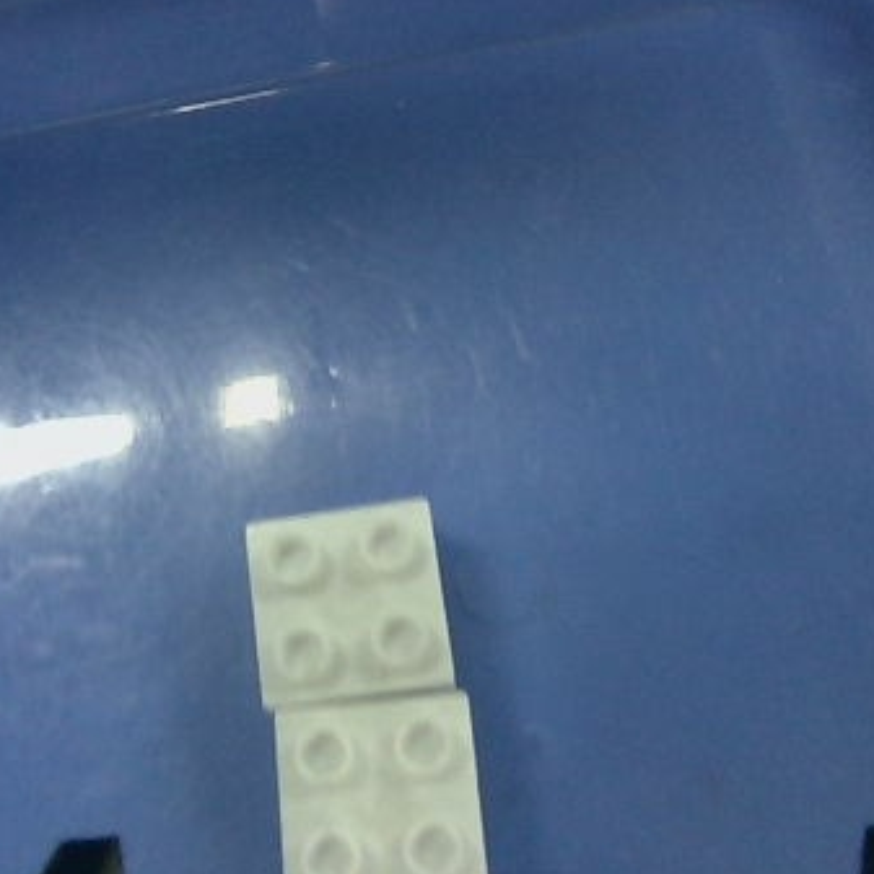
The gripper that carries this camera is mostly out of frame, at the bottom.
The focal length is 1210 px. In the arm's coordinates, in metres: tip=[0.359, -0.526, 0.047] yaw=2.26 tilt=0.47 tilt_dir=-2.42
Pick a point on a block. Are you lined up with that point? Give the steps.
Block: at (377, 776)
Where the gripper would land: (478, 865)
Offset right in the picture ≈ -0.016 m
Offset up in the picture ≈ 0.013 m
Picture right, in the arm's axes = (cos(yaw), sin(yaw)) = (cos(2.26), sin(2.26)) = (-0.636, 0.772)
Picture up, in the arm's axes = (-sin(yaw), cos(yaw)) = (-0.772, -0.636)
Move = offset right × picture right + offset up × picture up = -0.016 × (-0.636, 0.772) + 0.013 × (-0.772, -0.636) = (0.000, -0.021) m
Goal = tip + move = (0.359, -0.526) + (0.000, -0.021) = (0.359, -0.547) m
Length of the move = √(0.000² + (-0.021)²) = 0.021 m
Lined up (within 0.02 m)? 0.021 ≥ 0.02, so no
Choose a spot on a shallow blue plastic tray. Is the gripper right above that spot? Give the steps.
Shallow blue plastic tray: at (706, 200)
Where the gripper would land: (478, 865)
Offset right in the picture ≈ 0.051 m
Offset up in the picture ≈ 0.125 m
Picture right, in the arm's axes = (cos(yaw), sin(yaw)) = (cos(2.26), sin(2.26)) = (-0.636, 0.772)
Picture up, in the arm's axes = (-sin(yaw), cos(yaw)) = (-0.772, -0.636)
Move = offset right × picture right + offset up × picture up = 0.051 × (-0.636, 0.772) + 0.125 × (-0.772, -0.636) = (-0.129, -0.040) m
Goal = tip + move = (0.359, -0.526) + (-0.129, -0.040) = (0.230, -0.566) m
Length of the move = √((-0.129)² + (-0.040)²) = 0.135 m
Lined up (within 0.02 m)? 0.135 ≥ 0.02, so no
